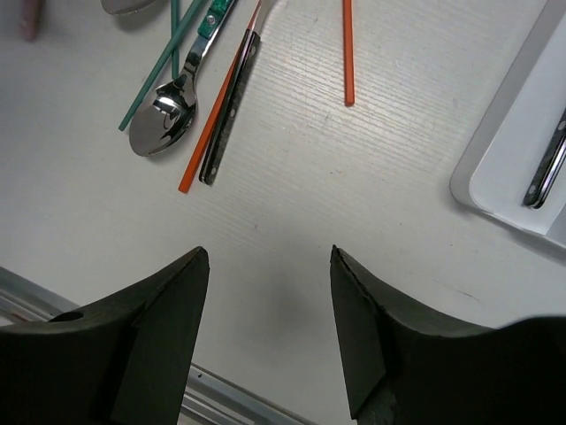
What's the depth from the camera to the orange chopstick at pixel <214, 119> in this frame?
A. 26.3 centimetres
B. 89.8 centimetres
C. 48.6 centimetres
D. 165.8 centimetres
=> A. 26.3 centimetres
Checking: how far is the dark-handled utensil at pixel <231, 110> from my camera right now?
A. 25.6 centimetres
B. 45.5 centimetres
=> A. 25.6 centimetres
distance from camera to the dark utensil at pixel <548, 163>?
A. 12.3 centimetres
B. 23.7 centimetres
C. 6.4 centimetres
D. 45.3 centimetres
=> B. 23.7 centimetres
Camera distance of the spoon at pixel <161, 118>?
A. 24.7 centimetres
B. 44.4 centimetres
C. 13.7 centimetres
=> A. 24.7 centimetres
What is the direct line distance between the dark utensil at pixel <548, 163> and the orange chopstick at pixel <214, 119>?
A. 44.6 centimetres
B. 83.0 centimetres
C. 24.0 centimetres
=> C. 24.0 centimetres
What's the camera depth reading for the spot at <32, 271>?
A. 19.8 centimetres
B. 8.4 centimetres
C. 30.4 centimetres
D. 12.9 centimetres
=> C. 30.4 centimetres
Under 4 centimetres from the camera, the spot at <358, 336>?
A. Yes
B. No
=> B. No
